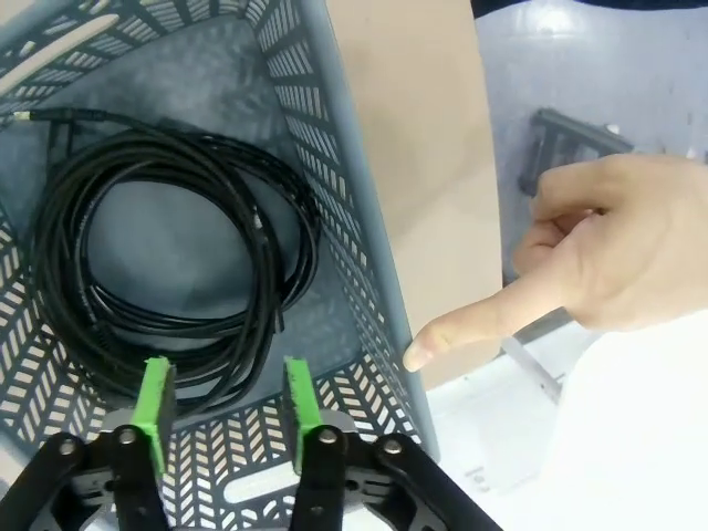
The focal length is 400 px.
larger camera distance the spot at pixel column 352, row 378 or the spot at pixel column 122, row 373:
spot at pixel column 352, row 378
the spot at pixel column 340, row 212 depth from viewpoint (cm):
19.5
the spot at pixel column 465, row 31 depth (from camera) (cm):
23.9
